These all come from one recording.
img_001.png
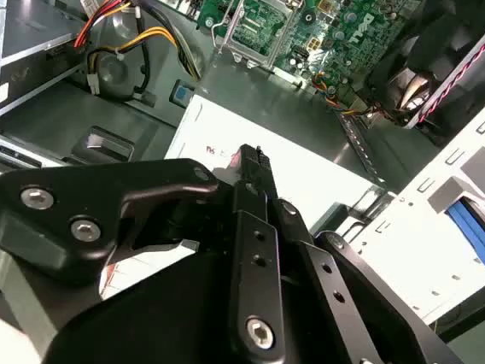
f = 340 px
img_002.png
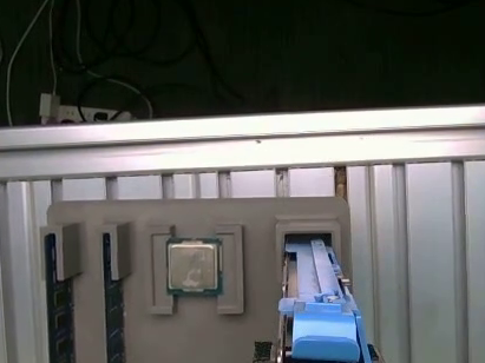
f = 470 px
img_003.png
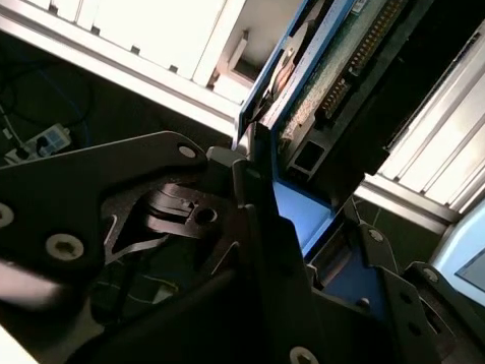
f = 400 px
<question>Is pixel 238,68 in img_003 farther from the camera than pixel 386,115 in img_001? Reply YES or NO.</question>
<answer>YES.</answer>
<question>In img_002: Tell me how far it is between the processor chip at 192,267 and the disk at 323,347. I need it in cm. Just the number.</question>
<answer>19.5</answer>
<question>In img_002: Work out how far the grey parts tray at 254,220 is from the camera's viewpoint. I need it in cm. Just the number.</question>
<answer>31.6</answer>
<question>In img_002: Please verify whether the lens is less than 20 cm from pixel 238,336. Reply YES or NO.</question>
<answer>NO.</answer>
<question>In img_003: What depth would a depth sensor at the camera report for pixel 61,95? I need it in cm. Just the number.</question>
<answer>128.4</answer>
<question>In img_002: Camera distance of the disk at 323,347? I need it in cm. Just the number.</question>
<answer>12.2</answer>
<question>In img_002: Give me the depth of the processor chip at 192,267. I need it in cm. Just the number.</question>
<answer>31.0</answer>
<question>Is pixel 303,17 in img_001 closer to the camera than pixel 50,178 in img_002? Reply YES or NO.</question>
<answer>YES.</answer>
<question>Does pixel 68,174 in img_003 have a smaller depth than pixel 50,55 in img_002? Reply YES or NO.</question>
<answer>YES.</answer>
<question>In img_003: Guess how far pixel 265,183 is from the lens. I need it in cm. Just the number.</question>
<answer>11.3</answer>
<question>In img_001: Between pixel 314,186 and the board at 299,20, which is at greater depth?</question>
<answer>board at 299,20</answer>
